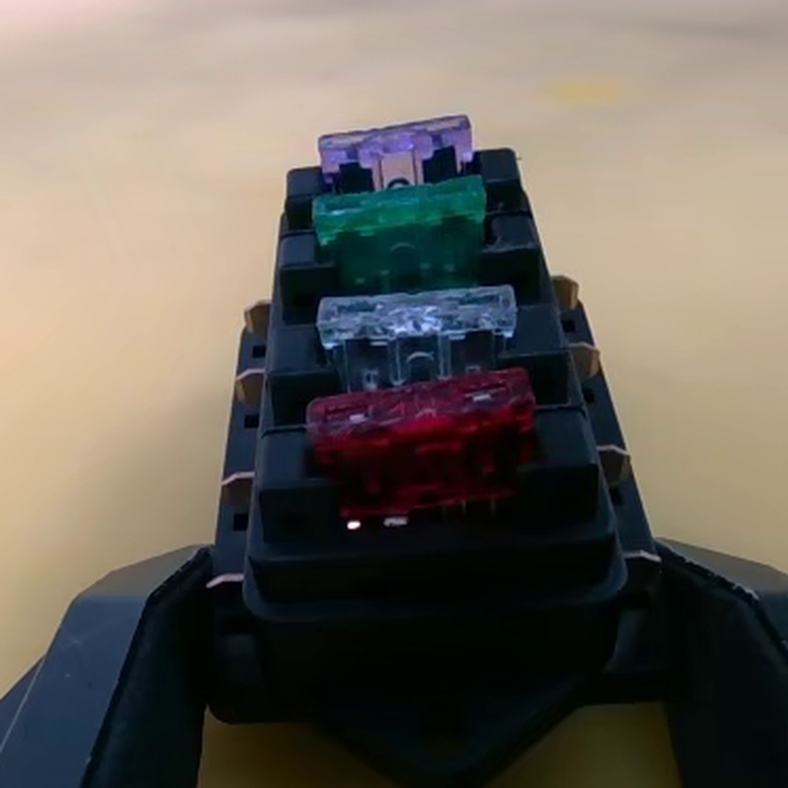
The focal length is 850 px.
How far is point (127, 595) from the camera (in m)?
0.078
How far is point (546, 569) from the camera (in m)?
0.079
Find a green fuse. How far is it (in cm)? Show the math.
Location: (405, 237)
Edges: (325, 251), (482, 228)
Span in the image = √((482 − 325)² + (251 − 228)²) = 159 px
Real span ≈ 2.1 cm
Depth = focal length × real span ÷ span in the image = 850 × 2.1 ÷ 159 = 11.2 cm
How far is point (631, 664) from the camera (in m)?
0.084
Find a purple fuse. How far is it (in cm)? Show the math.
Location: (392, 152)
Edges: (321, 167), (471, 144)
Span in the image = √((471 − 321)² + (167 − 144)²) = 152 px
Real span ≈ 2.2 cm
Depth = focal length × real span ÷ span in the image = 850 × 2.2 ÷ 152 = 12.3 cm
